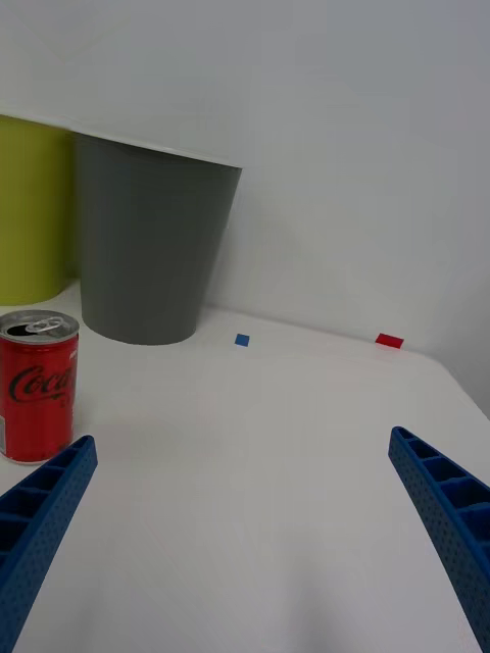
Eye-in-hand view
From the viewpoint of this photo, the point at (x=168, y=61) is 54.3 centimeters away.
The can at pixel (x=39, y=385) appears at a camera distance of 26.3 centimeters.
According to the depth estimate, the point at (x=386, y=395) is 51.7 centimeters from the camera.
